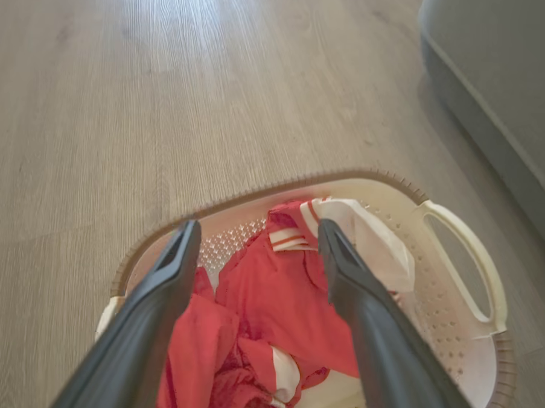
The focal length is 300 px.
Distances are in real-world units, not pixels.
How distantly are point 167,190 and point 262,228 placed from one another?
0.724 ft

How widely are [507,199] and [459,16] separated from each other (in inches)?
10.14

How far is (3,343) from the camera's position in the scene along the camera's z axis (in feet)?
1.241

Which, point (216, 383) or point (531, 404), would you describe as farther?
point (531, 404)

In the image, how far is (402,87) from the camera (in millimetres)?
521

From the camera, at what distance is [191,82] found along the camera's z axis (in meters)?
0.566

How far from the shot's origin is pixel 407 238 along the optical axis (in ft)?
0.970

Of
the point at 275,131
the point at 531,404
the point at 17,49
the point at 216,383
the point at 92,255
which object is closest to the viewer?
the point at 216,383

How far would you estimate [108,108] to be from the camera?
21.74 inches

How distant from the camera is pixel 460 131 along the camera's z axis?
472 millimetres

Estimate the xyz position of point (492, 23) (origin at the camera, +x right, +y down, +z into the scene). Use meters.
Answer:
(0.235, -0.193, 0.300)

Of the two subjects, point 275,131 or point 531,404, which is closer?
point 531,404

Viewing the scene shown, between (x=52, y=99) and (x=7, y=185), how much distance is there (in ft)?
0.665

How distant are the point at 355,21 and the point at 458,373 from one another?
2.125ft

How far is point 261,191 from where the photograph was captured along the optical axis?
0.274 meters

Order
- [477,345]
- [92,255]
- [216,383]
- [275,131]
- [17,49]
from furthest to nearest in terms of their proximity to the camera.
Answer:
[17,49], [275,131], [92,255], [216,383], [477,345]

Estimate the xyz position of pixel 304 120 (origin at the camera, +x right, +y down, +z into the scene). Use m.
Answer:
(0.054, -0.144, 0.505)

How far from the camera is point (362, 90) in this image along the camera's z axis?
0.524 m

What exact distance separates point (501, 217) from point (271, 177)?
0.329m

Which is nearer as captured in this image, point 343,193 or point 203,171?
point 343,193

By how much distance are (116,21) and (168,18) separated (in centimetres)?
13.1

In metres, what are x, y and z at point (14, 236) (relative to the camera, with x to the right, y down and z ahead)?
(-0.404, 0.052, 0.447)

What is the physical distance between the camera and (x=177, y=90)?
1.838ft
